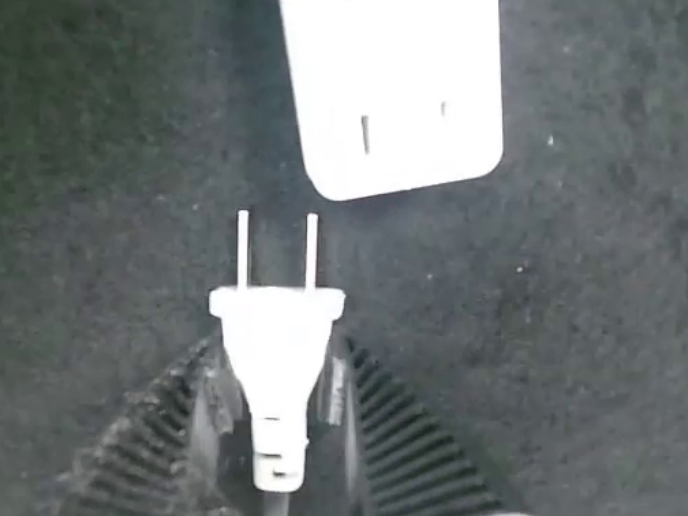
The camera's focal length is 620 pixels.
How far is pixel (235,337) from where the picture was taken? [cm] 11.5 centimetres
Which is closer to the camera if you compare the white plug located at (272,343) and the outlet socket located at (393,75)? the outlet socket
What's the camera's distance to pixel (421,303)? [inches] 5.1 inches
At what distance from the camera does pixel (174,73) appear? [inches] 4.1 inches
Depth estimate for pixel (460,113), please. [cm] 9.6 centimetres
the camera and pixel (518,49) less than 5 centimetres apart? no
